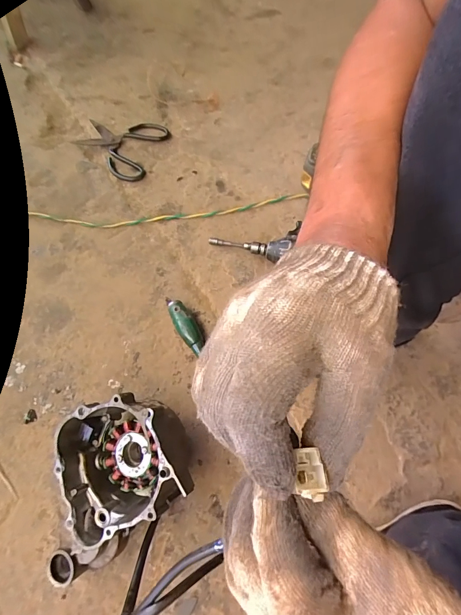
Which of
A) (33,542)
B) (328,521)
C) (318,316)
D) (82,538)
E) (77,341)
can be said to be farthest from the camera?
(77,341)

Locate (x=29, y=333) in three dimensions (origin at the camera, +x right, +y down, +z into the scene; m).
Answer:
(-0.335, 0.043, 0.563)

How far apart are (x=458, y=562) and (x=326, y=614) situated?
0.780 feet

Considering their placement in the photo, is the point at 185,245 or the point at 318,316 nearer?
the point at 318,316

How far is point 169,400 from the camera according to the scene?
0.515 m

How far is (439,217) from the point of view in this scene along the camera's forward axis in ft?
0.760

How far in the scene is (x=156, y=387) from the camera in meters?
0.526

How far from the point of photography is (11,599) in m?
0.425

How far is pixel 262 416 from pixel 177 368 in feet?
1.337

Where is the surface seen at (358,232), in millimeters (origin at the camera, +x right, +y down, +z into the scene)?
(74, -43, 196)

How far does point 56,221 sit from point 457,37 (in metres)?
0.655

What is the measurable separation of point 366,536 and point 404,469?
37.8 centimetres

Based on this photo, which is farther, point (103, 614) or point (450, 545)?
point (103, 614)

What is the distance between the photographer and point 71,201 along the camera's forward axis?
657 millimetres

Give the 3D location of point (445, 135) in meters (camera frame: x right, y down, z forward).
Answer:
(0.120, -0.096, 0.189)

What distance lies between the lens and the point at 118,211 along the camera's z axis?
65.4 centimetres

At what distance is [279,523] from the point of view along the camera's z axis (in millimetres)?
174

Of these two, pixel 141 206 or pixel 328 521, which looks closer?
pixel 328 521

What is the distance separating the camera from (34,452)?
0.492m

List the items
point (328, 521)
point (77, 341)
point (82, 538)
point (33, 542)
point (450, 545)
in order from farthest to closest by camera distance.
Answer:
point (77, 341)
point (33, 542)
point (82, 538)
point (450, 545)
point (328, 521)

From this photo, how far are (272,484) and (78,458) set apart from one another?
0.373 metres

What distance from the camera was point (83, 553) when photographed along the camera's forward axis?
0.401m

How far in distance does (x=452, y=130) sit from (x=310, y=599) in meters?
0.246
